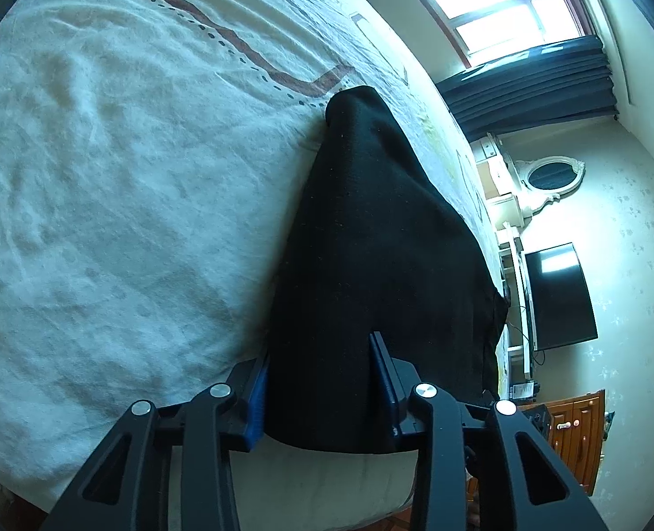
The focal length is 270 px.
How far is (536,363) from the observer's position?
1.46 meters

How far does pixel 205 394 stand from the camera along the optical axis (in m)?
0.07

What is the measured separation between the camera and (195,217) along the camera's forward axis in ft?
0.34

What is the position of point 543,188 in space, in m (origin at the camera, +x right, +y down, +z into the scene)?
(2.293, -0.824, 2.118)

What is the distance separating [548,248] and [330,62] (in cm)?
236.0

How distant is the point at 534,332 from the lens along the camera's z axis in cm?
142.7

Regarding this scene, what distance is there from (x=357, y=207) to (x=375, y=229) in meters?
0.02

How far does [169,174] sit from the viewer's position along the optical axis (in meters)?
0.10

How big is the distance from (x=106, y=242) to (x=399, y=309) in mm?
148

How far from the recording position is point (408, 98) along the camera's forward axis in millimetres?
503

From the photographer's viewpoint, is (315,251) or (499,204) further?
(499,204)

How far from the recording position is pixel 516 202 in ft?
6.53

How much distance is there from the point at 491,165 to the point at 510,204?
52.2 centimetres

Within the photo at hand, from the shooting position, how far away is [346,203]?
0.15 meters

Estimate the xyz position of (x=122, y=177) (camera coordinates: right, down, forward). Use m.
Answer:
(-0.080, -0.035, 0.081)

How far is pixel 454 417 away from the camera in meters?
0.06

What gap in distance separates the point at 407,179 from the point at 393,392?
0.17 meters

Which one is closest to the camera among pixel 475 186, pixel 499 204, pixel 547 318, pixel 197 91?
pixel 197 91

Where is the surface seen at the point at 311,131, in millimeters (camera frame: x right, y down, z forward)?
(-11, -99, 184)

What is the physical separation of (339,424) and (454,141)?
1.09 meters

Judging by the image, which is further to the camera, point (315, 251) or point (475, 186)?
point (475, 186)

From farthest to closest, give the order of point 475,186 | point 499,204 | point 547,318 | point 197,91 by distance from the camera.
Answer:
point 499,204, point 547,318, point 475,186, point 197,91
